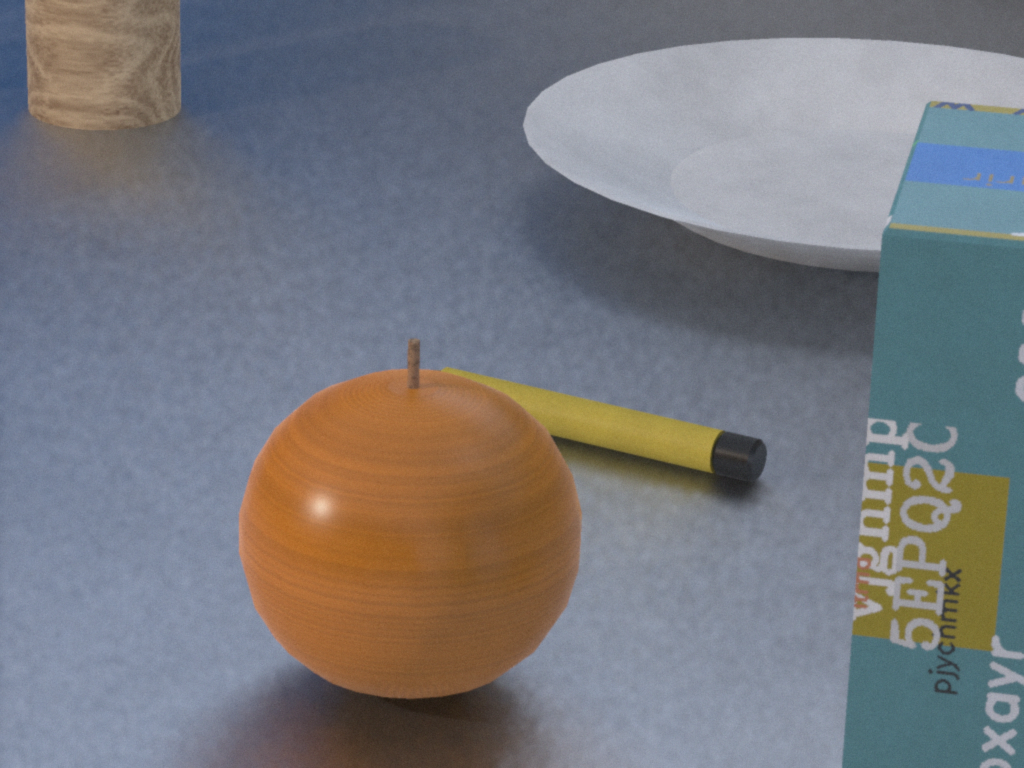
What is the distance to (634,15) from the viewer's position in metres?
1.16

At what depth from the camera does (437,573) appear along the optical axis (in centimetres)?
62.6

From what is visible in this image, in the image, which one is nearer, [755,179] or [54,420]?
[54,420]

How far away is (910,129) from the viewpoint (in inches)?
40.42

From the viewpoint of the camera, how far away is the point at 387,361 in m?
0.84

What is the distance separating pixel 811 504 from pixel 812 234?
0.19 metres

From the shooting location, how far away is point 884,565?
1.422 ft

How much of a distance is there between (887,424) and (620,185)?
52.0 cm

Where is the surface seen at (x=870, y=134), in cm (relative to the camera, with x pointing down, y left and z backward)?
(-8.1, -11.6, -102.3)

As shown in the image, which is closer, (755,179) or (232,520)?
(232,520)

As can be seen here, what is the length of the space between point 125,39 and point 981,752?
620mm

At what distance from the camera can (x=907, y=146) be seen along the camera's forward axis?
39.86 inches

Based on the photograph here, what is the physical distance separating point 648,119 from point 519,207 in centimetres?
7.1

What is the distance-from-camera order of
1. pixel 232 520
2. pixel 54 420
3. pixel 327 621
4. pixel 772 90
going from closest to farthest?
pixel 327 621, pixel 232 520, pixel 54 420, pixel 772 90

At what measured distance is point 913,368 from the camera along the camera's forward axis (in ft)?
1.38

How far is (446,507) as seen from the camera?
2.055ft

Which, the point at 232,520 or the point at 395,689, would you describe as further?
the point at 232,520

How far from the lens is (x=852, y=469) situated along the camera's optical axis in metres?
0.78

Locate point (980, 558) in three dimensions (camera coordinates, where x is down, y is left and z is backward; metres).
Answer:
(0.024, -0.064, -0.430)

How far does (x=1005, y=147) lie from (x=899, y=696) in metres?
0.08

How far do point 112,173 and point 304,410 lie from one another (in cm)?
34.5

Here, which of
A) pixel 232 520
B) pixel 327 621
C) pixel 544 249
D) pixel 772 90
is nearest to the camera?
pixel 327 621

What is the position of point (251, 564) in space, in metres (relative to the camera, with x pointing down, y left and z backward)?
(0.037, 0.053, -0.646)
